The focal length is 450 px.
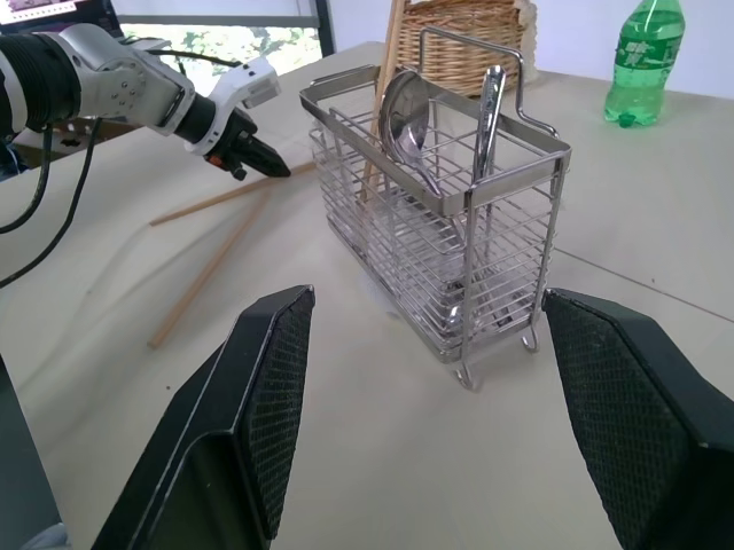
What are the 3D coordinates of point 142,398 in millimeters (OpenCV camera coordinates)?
(-154, 87, 319)

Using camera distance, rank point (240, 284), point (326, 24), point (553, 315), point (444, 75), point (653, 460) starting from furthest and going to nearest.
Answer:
1. point (326, 24)
2. point (444, 75)
3. point (240, 284)
4. point (553, 315)
5. point (653, 460)

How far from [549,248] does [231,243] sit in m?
0.300

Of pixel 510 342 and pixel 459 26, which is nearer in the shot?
pixel 510 342

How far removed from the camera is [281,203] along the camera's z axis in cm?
49.3

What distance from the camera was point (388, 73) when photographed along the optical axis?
13.95 inches

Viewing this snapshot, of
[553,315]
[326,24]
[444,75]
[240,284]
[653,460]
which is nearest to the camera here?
[653,460]

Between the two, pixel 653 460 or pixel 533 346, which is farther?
pixel 533 346

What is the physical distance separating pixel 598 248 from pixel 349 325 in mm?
215

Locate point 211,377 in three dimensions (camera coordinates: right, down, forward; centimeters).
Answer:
(-2.2, 1.5, 6.6)

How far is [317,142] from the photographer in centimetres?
35.5

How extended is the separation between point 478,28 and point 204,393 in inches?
28.17

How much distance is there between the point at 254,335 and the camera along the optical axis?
0.237 feet

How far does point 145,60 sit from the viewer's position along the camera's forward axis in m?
0.362

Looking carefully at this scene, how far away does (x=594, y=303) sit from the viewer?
84mm

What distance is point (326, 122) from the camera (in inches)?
12.27

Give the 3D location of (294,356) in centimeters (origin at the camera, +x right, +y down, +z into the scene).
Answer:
(-1.2, 1.5, 8.3)

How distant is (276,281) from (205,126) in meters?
0.170

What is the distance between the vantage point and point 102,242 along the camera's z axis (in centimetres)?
48.0

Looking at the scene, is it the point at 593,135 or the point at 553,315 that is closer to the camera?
the point at 553,315

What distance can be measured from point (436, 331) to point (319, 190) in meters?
0.257

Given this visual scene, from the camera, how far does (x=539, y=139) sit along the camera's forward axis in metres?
0.241
